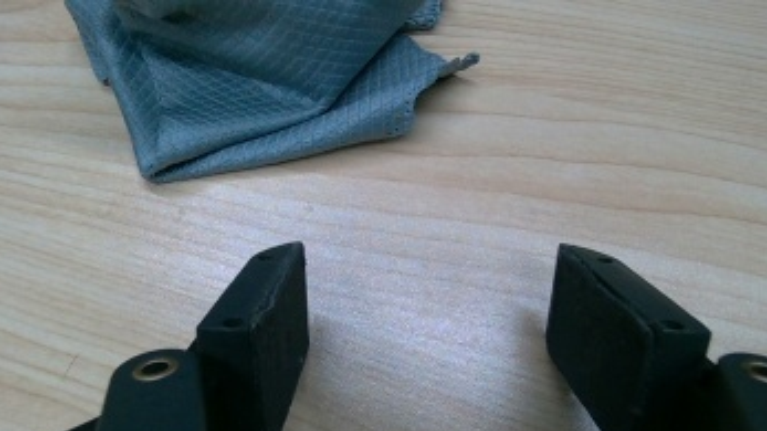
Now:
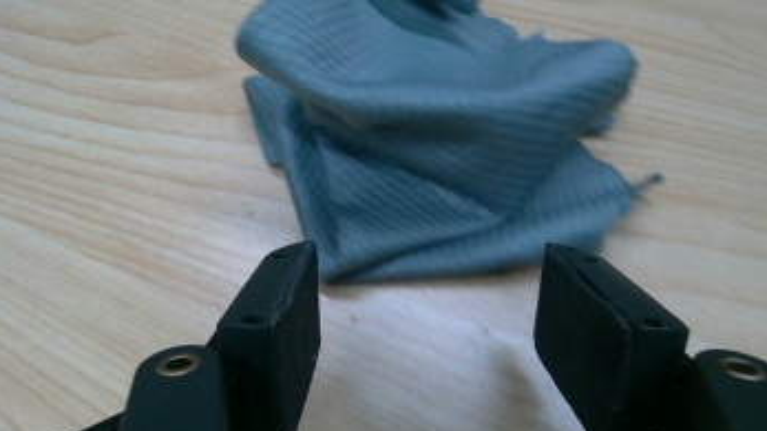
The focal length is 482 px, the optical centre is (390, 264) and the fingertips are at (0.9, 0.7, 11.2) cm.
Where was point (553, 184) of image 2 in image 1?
[375, 72]
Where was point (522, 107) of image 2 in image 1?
out of view
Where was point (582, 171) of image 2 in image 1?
[406, 61]
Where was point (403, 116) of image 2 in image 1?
[203, 3]
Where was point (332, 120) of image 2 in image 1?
[143, 20]
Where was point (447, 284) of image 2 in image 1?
[272, 169]
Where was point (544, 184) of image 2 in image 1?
[366, 73]
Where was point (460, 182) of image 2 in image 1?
[282, 76]
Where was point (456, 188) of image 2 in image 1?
[279, 82]
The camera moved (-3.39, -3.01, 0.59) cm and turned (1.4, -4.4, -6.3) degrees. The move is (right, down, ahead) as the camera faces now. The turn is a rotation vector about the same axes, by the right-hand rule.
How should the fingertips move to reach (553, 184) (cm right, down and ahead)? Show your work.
Same point in image 1: (375, 72)
Lens distortion: small
Corrected for the turn = (375, 72) rotated by (-1.4, 4.4, 6.3) degrees = (432, 87)
Parallax in x = 432 - 553 = -121 px
Pixels from centre = 432 - 390 = 42 px
Depth = (focal length · move right - pixels from centre · move ahead) / parallax = (482 · (-3.39) - 42 · 0.59) / (-121) = (-1633.98 - 24.78) / (-121) = -1658.76 / (-121) = 13.7 cm
Right of the camera = (x - centre x) · depth / focal length = (553 - 390) · 13.7 / 482 = 4.6 cm
Down from the camera = (y - centre y) · depth / focal length = (184 - 264) · 13.7 / 482 = -2.3 cm
From the fingertips = (right, down, depth) - fingertips = (4.6, -2.3, 13.7) - (0.9, 0.7, 11.2) = (3.7, -3.0, 2.5) cm
Between the fingers? no
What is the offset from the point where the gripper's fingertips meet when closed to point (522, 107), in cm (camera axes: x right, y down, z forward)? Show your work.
Same point in image 1: out of view, so can't triangulate
Estimated depth ≈ 11.8 cm
Right of the camera = (x - centre x) · depth / focal length = (522 - 390) · 11.8 / 482 = 3.2 cm
Down from the camera = (y - centre y) · depth / focal length = (107 - 264) · 11.8 / 482 = -3.8 cm
From the fingertips = (right, down, depth) - fingertips = (3.2, -3.8, 11.8) - (0.9, 0.7, 11.2) = (2.3, -4.5, 0.6) cm
Between the fingers? no
